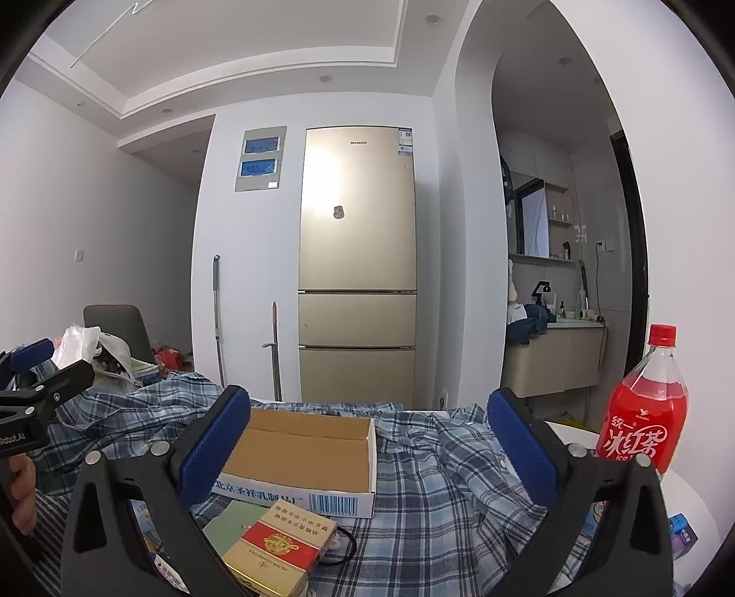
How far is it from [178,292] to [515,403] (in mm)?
3937

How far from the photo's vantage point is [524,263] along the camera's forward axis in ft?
5.67

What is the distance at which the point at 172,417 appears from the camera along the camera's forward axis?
359 mm

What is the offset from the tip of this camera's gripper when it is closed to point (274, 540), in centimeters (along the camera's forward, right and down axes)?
(1.9, -7.0, 13.8)

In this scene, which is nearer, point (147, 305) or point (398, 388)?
point (398, 388)

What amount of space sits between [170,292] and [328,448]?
11.608 ft

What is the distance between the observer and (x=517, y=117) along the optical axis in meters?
1.55

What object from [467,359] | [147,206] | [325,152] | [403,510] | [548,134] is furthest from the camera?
[147,206]

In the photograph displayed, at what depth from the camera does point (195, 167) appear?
2653 millimetres

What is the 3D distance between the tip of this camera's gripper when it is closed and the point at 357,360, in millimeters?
1139

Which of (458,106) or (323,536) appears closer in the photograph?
(323,536)

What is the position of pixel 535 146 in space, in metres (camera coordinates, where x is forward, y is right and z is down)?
(1.699, 1.361, -1.287)

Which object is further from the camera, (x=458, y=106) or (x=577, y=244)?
(x=577, y=244)

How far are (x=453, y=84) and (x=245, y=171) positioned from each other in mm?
1482

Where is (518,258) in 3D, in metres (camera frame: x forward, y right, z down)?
(1.725, 1.044, -0.330)

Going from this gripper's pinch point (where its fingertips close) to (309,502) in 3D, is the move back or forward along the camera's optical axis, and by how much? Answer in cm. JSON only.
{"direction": "forward", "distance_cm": 10.4}

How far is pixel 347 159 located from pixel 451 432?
1.23 meters

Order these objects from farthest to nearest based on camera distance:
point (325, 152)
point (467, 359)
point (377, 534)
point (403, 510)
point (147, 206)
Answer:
point (147, 206)
point (467, 359)
point (325, 152)
point (403, 510)
point (377, 534)

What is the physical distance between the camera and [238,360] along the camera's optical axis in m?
1.76

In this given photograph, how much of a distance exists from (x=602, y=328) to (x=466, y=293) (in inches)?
39.15

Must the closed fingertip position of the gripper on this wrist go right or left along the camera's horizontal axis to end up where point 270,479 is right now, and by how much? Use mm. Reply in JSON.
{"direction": "left", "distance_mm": 121}

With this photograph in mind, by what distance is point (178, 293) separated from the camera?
10.210 ft

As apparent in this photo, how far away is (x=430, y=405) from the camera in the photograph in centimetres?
180.6

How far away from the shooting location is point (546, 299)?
168.4 centimetres

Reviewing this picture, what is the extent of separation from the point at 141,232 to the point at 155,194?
1.771ft

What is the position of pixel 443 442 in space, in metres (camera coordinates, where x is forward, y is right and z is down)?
(0.347, 0.105, 0.187)

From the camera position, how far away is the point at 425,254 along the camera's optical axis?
1.76 m
